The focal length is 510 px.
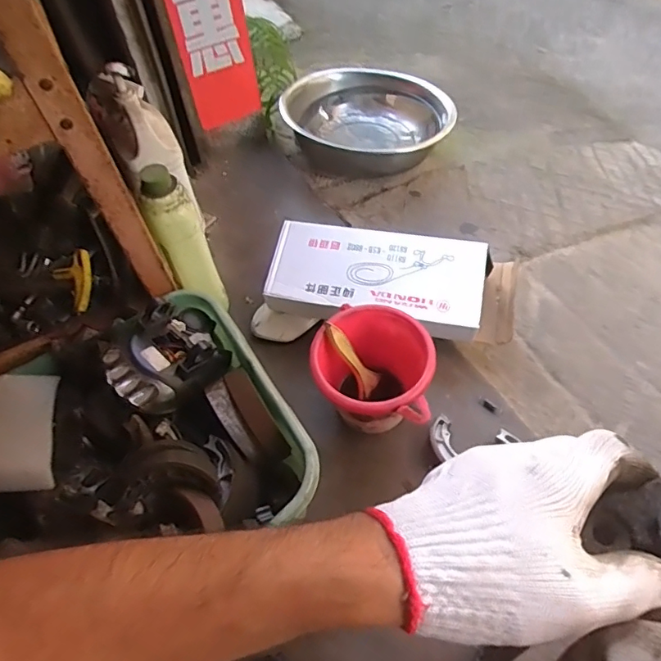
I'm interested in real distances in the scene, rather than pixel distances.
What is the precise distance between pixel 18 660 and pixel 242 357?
0.411 meters

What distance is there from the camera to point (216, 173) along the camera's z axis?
107.7 centimetres

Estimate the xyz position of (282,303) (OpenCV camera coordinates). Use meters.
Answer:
(-0.076, -0.042, 0.795)

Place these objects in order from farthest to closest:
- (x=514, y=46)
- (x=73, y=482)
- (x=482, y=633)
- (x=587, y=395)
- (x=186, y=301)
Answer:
(x=514, y=46)
(x=587, y=395)
(x=186, y=301)
(x=73, y=482)
(x=482, y=633)

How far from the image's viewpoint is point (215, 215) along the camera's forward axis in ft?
3.222

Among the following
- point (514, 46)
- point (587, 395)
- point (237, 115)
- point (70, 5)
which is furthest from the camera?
point (514, 46)

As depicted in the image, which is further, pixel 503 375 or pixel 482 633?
pixel 503 375

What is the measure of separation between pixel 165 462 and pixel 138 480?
0.030 m

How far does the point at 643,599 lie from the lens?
0.217 metres

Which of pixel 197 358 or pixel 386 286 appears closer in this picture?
pixel 197 358

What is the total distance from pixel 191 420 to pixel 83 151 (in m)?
0.458

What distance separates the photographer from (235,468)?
1.824 ft

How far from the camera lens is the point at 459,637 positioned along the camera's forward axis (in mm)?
207

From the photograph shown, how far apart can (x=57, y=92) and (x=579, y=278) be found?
0.836m

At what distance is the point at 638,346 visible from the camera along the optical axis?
0.813 meters

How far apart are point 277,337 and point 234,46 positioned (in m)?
0.589

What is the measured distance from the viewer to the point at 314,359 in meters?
0.624

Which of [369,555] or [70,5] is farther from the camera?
[70,5]

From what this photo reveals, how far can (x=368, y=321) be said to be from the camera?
26.25 inches

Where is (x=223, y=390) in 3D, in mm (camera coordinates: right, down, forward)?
(-123, 68, 582)

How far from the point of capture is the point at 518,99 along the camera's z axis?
1423 millimetres

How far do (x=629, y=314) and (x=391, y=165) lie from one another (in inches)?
20.91

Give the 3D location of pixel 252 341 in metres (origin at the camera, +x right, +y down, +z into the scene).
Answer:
(-0.126, 0.019, 0.825)
